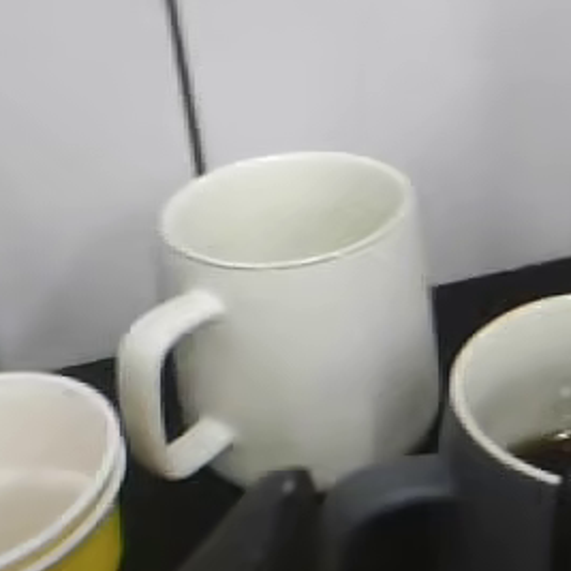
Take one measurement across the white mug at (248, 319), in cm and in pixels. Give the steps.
Actual span ≈ 9.6 cm
Opposite edges: (140, 319), (430, 319)
Span in pixels = 430 - 140 = 290 px
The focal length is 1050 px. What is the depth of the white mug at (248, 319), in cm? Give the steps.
Depth = focal length · actual span / span in pixels = 1050 · 9.6 / 290 = 34.8 cm
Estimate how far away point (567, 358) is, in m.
0.289
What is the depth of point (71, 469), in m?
0.273
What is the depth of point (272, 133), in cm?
41.2
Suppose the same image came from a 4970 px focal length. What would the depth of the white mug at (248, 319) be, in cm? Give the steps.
Depth = focal length · actual span / span in pixels = 4970 · 9.6 / 290 = 164.5 cm
